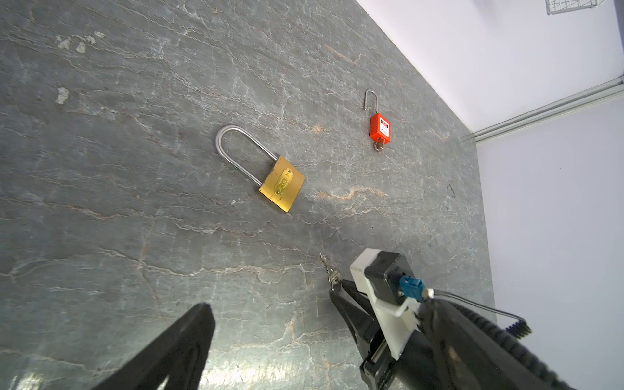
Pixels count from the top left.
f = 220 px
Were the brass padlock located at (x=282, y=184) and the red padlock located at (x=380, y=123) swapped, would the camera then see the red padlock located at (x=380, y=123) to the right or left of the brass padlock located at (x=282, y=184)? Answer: left
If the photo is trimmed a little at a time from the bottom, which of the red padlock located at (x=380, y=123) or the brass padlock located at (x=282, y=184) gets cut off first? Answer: the brass padlock
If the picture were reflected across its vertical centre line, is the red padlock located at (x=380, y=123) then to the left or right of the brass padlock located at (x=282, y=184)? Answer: left
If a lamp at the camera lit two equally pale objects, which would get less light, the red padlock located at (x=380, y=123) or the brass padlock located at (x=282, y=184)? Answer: the red padlock
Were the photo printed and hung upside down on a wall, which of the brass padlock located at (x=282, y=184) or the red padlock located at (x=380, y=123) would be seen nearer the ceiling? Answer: the brass padlock
